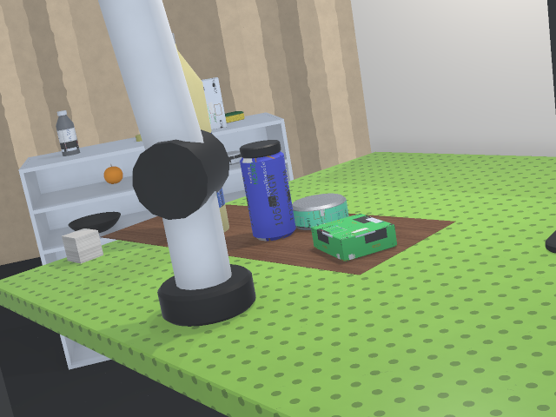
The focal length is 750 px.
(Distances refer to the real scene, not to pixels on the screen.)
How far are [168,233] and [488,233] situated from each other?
0.41 meters

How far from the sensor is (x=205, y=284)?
819mm

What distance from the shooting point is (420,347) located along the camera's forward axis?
2.210 feet

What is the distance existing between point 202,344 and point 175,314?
0.07 metres

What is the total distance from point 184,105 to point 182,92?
0.045ft

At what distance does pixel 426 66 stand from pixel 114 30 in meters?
0.83

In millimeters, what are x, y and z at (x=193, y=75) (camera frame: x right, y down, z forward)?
(-127, -200, 1125)

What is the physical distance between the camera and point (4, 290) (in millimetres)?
1063

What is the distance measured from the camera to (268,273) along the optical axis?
94.5 centimetres

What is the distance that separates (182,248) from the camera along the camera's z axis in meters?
0.81

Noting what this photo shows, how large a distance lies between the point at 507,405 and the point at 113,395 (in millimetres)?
1863

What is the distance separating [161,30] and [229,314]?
30.7 centimetres

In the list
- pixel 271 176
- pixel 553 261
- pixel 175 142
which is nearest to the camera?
pixel 175 142

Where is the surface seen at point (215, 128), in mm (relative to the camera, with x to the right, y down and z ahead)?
(-212, -270, 2520)

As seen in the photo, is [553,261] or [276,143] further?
[276,143]

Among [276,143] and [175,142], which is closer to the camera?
[175,142]

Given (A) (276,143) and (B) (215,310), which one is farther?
(A) (276,143)

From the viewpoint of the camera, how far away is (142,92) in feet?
2.53

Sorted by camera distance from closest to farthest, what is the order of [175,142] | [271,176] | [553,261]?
[175,142]
[553,261]
[271,176]

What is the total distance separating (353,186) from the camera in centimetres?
133.8

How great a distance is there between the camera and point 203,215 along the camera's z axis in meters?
0.81

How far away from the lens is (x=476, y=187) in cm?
119.0

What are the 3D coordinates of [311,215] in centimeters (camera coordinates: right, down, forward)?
(4.9, 1.1, 109.2)
